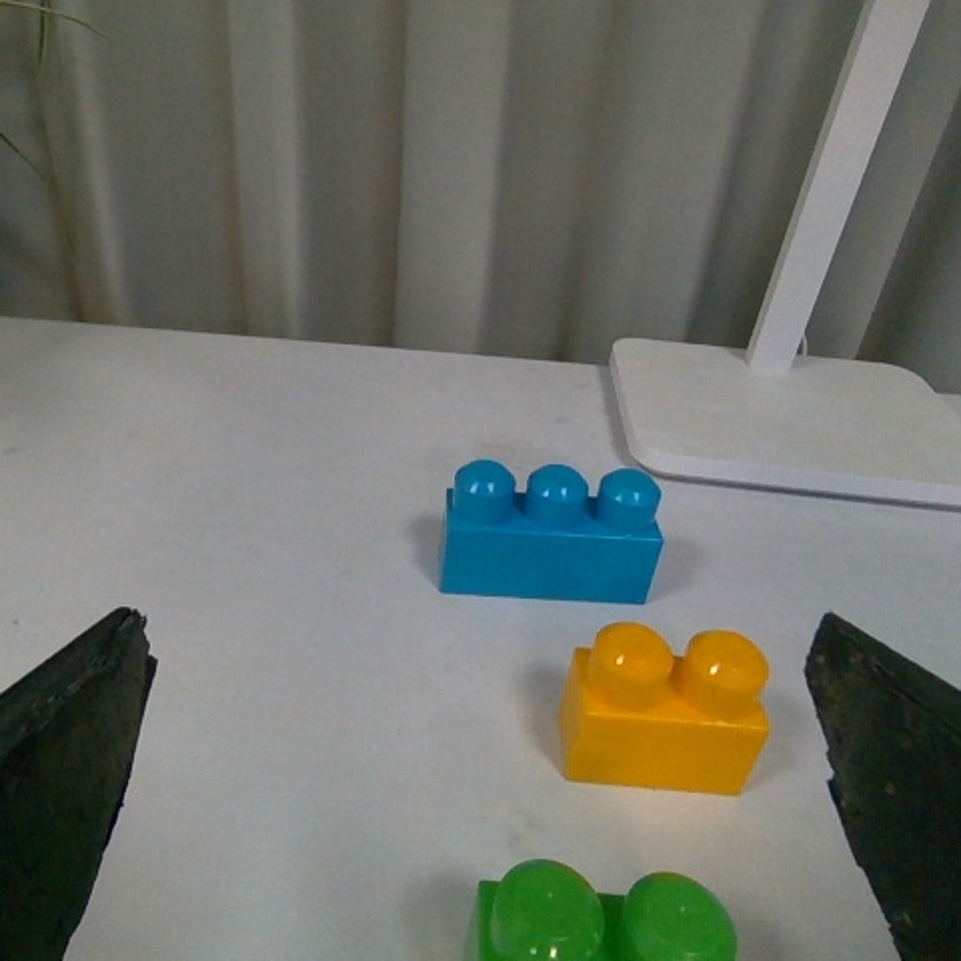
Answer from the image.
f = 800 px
In the frame, are the gripper jaws left or right of the blue brick at [553, 541]?
[a] right
[b] left
b
Gripper fingertips to the yellow block at [651, 719], straight line: at most 500 millimetres?
[a] Yes
[b] No
a
quick one: in the image, would the yellow block at [651, 719] go down or up to get to the blue brick at [553, 541]?
[a] down
[b] up
b
If the gripper moves 100 millimetres forward, will its fingertips overshoot the blue brick at [553, 541]?
[a] Yes
[b] No
b
